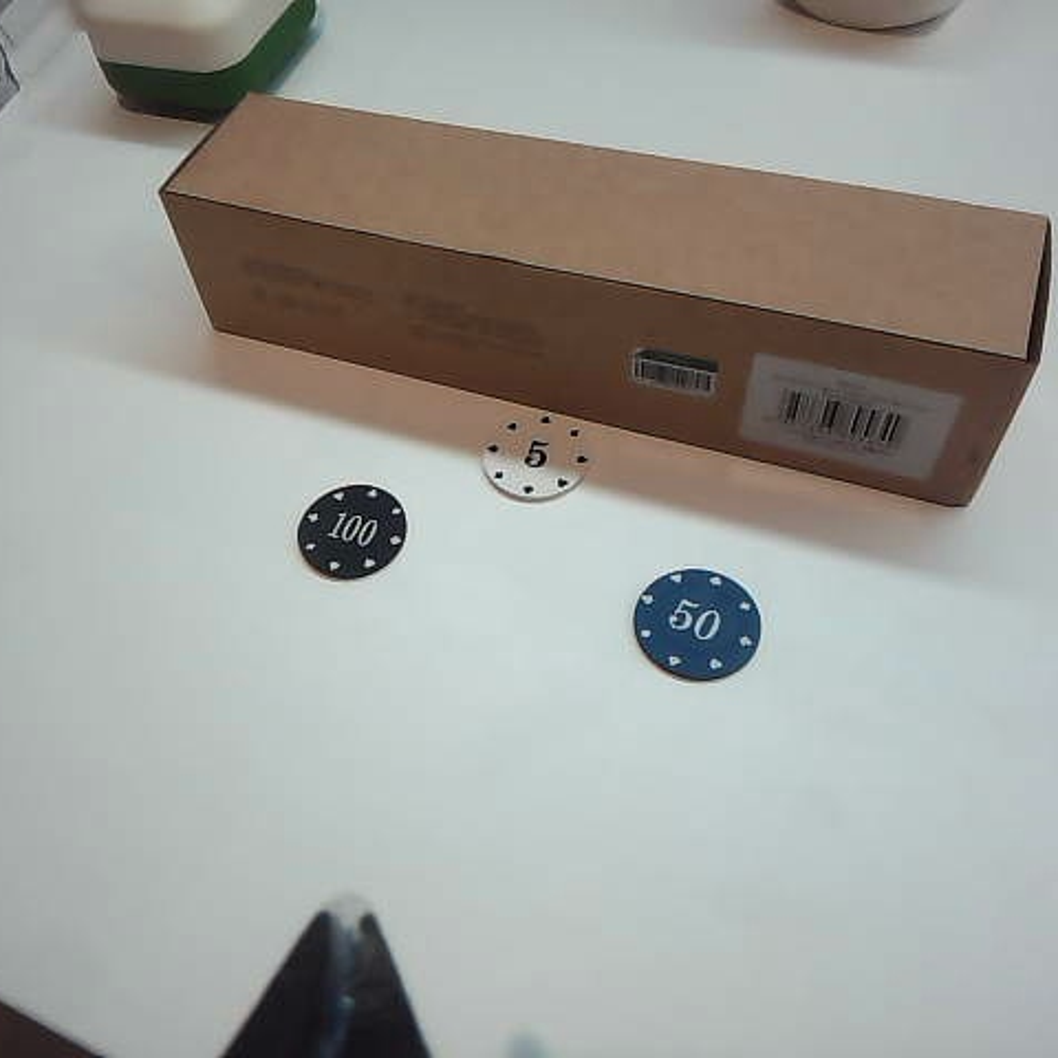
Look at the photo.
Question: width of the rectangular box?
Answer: Roughly 9.1 centimeters.

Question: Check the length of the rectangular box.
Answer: About 28.9 centimeters, I think.

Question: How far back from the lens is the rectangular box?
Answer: Looks like 32.0 centimeters.

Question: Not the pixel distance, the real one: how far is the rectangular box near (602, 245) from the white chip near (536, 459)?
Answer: Around 7.7 centimeters, point to point.

